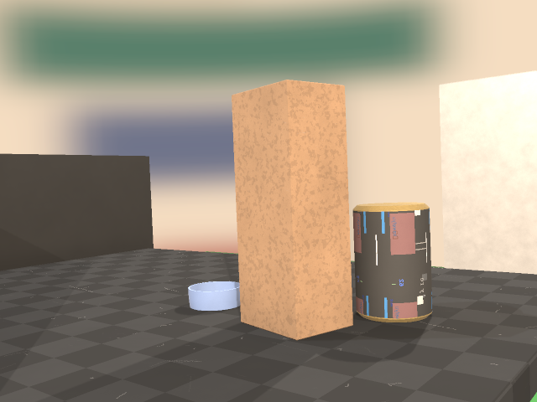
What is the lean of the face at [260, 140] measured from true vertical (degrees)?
0°.

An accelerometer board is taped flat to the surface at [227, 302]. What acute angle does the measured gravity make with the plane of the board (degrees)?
4°.

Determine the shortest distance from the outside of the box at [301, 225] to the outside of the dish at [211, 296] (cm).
5.6 centimetres.

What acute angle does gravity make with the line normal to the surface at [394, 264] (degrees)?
90°.

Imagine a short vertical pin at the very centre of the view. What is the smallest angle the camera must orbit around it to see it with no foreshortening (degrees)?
2°.

